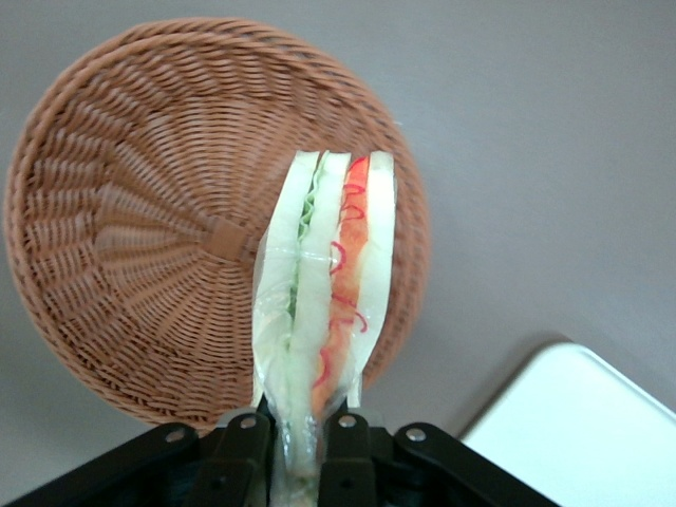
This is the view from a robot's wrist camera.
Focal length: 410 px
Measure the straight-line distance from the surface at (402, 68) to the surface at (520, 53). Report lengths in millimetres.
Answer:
approx. 88 mm
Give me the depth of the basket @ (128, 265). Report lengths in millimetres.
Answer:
approx. 326 mm
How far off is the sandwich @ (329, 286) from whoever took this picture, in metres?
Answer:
approx. 0.15 m
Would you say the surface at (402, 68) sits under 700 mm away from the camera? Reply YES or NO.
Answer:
YES
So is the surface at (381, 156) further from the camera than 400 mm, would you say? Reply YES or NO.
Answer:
NO
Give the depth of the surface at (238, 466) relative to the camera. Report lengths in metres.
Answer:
approx. 0.09 m
